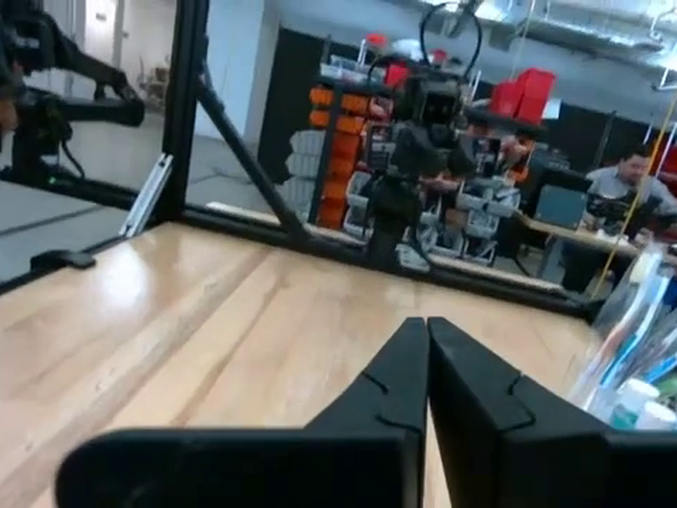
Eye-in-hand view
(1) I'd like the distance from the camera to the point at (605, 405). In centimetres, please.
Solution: 35.4
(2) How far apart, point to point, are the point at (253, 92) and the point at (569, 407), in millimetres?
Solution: 4862
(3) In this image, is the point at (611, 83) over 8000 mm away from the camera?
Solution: No
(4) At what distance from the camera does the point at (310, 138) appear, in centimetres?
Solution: 292.2
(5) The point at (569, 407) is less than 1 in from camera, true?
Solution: No
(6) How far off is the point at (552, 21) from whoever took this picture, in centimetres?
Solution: 427.8
